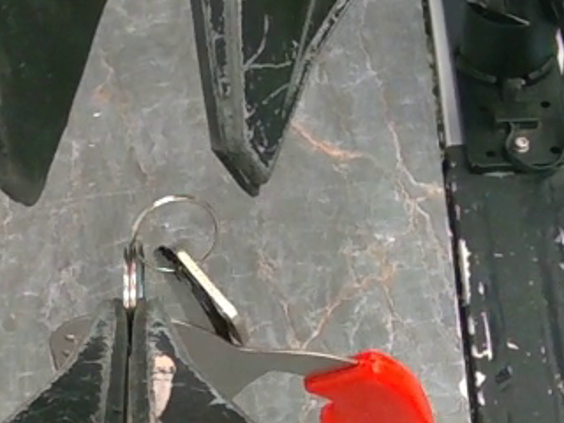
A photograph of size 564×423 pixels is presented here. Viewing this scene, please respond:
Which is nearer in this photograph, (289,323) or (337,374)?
(337,374)

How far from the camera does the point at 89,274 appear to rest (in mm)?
534

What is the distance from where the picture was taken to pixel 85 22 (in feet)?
0.578

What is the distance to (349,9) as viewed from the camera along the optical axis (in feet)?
2.153

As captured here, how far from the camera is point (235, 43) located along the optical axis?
0.119m

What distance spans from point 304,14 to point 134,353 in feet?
0.220

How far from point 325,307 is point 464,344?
86 millimetres

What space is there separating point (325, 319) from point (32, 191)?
0.360 m

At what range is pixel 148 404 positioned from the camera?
0.093 m

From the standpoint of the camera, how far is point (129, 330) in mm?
127

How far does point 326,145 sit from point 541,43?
15.6cm

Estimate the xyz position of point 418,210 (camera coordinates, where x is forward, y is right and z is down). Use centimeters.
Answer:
(53.9, 8.9, 0.0)

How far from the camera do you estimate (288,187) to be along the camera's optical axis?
0.561 metres

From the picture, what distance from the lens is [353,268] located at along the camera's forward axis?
1.702ft

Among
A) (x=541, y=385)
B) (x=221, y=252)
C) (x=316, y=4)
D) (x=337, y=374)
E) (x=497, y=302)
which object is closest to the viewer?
(x=316, y=4)

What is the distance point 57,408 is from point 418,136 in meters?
0.508

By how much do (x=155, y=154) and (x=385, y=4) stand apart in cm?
23.0

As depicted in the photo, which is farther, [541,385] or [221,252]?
[221,252]

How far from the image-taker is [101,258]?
21.32 inches

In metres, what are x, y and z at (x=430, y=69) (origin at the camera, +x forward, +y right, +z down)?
(0.611, 0.109, -0.108)

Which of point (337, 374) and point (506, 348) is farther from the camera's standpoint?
point (506, 348)

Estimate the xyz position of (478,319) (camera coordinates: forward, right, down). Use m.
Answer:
(0.490, 0.116, 0.066)

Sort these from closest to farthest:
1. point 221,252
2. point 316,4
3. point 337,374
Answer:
point 316,4 < point 337,374 < point 221,252
